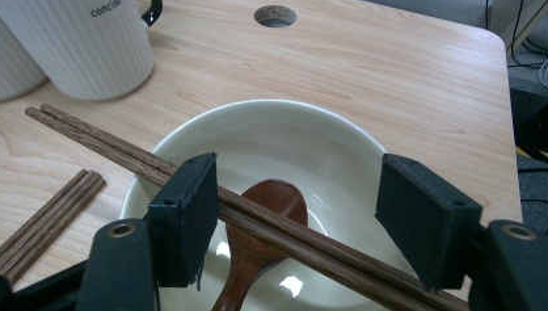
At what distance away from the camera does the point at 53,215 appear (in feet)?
0.583

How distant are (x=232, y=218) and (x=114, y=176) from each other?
145 millimetres

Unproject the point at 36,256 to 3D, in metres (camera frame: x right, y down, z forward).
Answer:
(-0.139, 0.059, 0.165)

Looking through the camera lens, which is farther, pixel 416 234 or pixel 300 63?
pixel 300 63

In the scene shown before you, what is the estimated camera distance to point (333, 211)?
0.550 ft

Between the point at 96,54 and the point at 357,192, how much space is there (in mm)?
205

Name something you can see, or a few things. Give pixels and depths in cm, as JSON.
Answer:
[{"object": "chopsticks", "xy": [127, 158], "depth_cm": 10.5}, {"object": "white ribbed mug", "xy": [80, 42], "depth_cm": 19.5}, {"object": "bowl", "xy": [337, 138], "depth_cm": 15.0}]

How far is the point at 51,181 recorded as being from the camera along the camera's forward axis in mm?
195

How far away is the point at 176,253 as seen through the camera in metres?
0.069

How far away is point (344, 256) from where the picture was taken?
8.5 cm

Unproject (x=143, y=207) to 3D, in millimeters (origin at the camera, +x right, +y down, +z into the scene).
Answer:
(-51, 20, 110)

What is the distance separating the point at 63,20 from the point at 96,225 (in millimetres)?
133

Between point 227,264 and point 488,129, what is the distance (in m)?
0.236

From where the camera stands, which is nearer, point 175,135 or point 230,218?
point 230,218

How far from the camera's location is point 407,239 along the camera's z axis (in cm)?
8.3

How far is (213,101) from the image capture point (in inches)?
9.68

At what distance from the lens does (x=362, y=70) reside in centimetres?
27.7

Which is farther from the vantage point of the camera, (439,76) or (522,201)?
(522,201)
